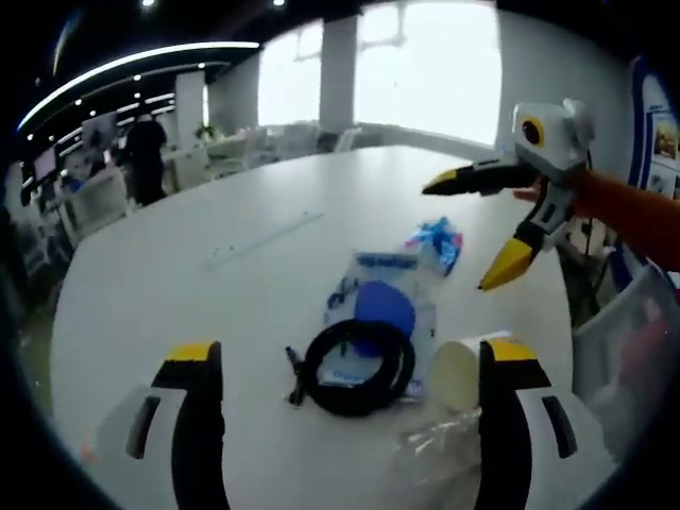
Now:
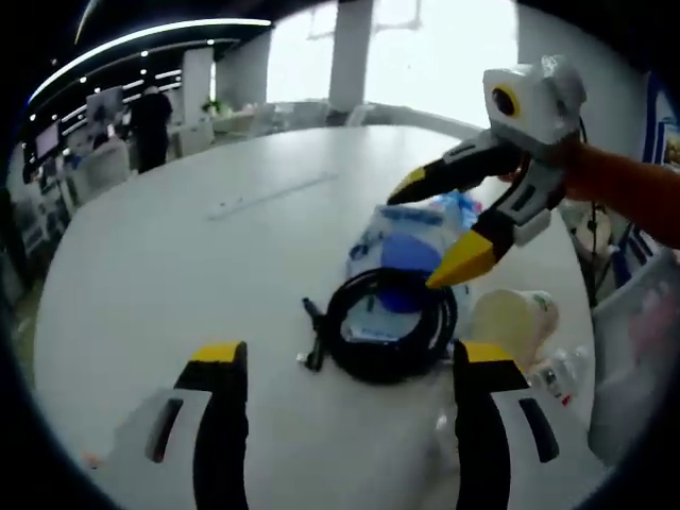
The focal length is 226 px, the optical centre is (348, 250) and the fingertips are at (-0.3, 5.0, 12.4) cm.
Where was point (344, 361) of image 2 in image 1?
[320, 399]
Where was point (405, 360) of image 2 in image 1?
[371, 397]
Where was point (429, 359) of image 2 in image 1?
[391, 397]
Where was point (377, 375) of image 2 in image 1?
[349, 410]
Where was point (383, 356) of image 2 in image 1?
[352, 394]
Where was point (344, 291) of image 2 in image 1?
[319, 341]
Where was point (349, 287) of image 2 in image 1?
[323, 337]
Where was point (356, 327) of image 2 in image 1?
[329, 372]
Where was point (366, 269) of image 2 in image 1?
[340, 319]
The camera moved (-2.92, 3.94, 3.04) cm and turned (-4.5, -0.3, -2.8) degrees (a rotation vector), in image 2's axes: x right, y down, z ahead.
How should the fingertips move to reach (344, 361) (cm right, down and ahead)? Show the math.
Same point in image 1: (320, 399)
Lens distortion: too large to triangulate
Depth ≈ 14.5 cm
Right of the camera ≈ -0.3 cm
Down from the camera ≈ 7.8 cm
From the fingertips = (right, down, depth) - fingertips = (-0.3, 7.8, 14.5) - (-0.3, 5.0, 12.4) = (0.0, 2.8, 2.1) cm
Would closing now pinch that exact spot? no
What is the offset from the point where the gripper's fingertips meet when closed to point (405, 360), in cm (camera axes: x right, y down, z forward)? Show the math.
Same point in image 1: (371, 397)
Lens distortion: too large to triangulate
Depth ≈ 14.1 cm
Right of the camera ≈ 3.9 cm
Down from the camera ≈ 7.7 cm
From the fingertips = (right, down, depth) - fingertips = (3.9, 7.7, 14.1) - (-0.3, 5.0, 12.4) = (4.2, 2.7, 1.7) cm
Would closing now pinch that exact spot? no
